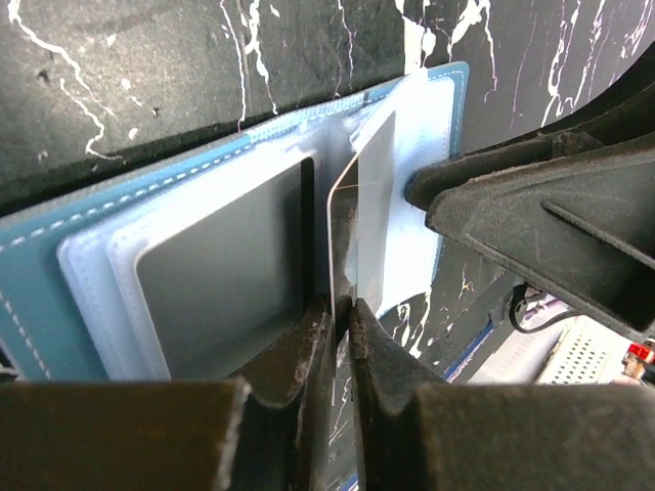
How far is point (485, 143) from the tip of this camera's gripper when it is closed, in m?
0.116

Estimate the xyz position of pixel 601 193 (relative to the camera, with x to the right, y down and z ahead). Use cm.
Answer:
(8.3, -1.6, 13.0)

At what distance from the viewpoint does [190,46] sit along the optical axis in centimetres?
8.9

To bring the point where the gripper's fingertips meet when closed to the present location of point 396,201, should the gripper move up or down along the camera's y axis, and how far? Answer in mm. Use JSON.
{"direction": "up", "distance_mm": 36}

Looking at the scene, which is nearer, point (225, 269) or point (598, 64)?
point (225, 269)

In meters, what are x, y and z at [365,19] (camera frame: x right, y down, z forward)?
(0.011, -0.061, 0.120)

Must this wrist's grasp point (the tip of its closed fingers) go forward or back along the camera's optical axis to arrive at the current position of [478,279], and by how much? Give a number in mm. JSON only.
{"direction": "forward", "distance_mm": 145}

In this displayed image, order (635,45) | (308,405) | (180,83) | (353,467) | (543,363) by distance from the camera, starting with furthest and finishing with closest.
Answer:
1. (543,363)
2. (635,45)
3. (353,467)
4. (180,83)
5. (308,405)

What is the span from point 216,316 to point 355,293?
0.168ft

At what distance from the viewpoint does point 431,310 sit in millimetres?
253

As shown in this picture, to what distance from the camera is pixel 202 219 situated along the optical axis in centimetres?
10.6

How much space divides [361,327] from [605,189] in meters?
0.087

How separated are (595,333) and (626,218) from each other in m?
0.863

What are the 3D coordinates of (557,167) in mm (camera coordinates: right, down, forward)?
(68, -23, 128)

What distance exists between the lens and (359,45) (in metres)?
0.122

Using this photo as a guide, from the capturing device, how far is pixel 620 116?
0.522ft

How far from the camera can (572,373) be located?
767 mm

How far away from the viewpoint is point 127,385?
34 millimetres

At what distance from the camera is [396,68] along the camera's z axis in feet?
0.451

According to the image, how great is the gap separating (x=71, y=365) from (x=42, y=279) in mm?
24

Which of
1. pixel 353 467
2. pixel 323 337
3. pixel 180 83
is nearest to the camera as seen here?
pixel 180 83

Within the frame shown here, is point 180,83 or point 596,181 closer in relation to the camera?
point 180,83

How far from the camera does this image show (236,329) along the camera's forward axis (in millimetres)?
131

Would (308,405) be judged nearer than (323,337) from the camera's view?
Yes

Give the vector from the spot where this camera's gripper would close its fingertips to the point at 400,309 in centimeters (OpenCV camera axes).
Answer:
(3.3, 1.3, 7.2)

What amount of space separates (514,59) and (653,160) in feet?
0.305
